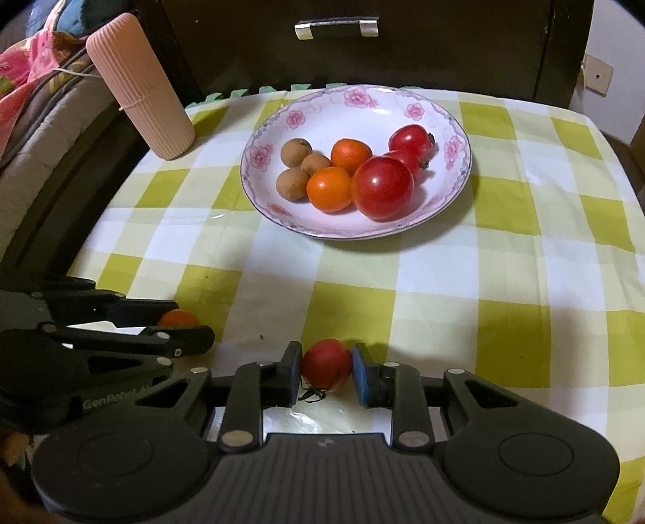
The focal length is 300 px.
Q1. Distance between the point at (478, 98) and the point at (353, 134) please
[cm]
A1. 15.7

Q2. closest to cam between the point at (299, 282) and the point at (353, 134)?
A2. point at (299, 282)

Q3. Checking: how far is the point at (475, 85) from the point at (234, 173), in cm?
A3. 28.1

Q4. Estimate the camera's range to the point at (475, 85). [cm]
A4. 25.4

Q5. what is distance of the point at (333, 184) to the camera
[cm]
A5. 19.9

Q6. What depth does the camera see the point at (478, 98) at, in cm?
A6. 25.5

